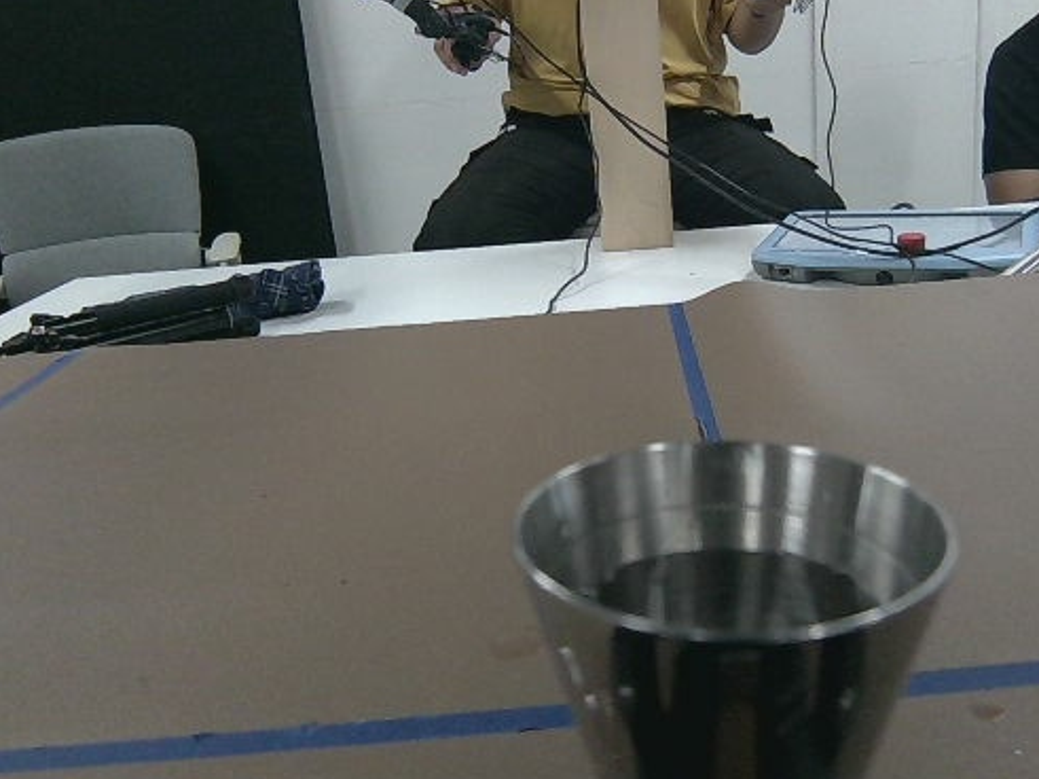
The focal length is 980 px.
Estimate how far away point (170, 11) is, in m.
2.211
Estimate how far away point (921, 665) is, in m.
0.292
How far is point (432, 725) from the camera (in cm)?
28.4
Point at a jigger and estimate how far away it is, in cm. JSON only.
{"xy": [735, 595], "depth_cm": 22.4}
